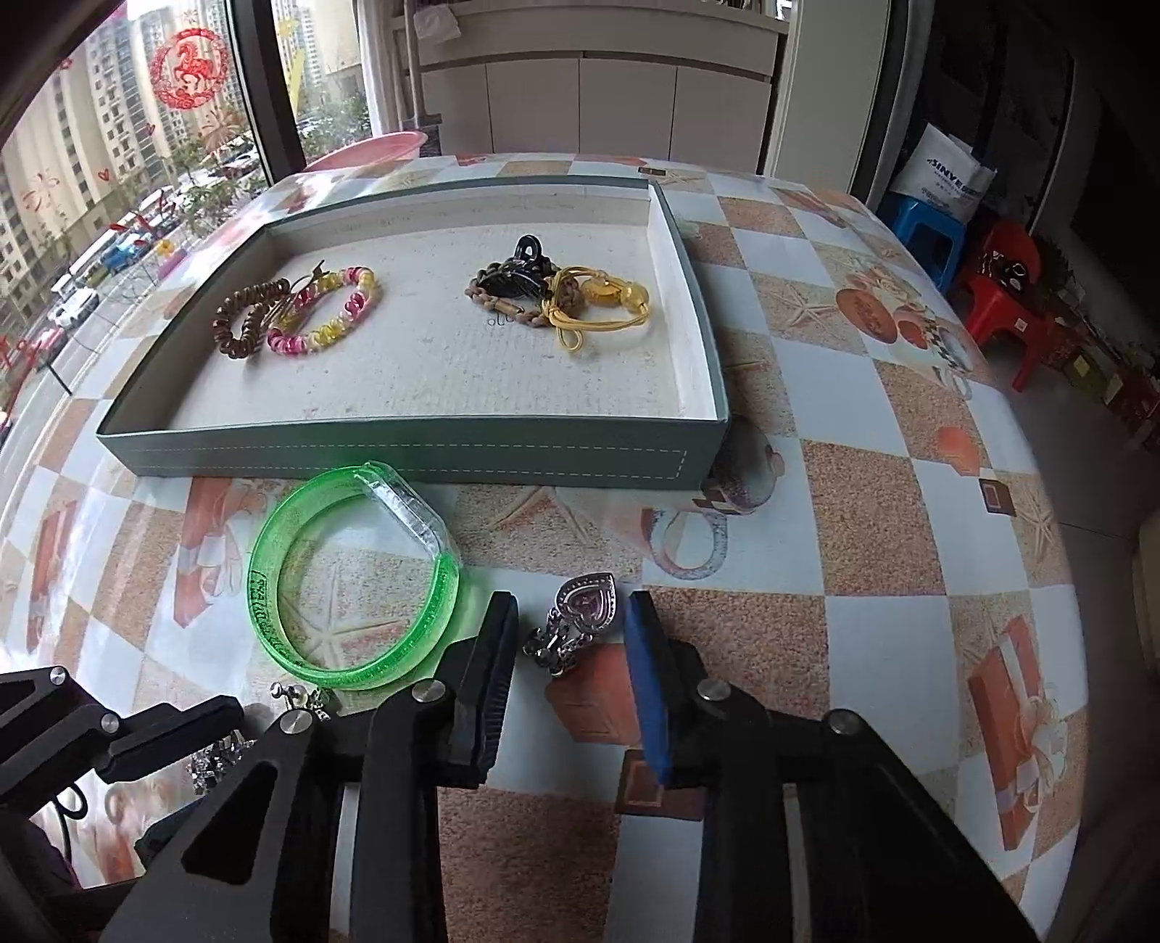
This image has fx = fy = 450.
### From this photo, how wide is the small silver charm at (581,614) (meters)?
0.015 meters

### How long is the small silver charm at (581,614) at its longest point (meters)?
0.033 meters

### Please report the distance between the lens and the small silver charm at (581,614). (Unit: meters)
0.123 meters

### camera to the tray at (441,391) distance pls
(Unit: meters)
0.170 meters

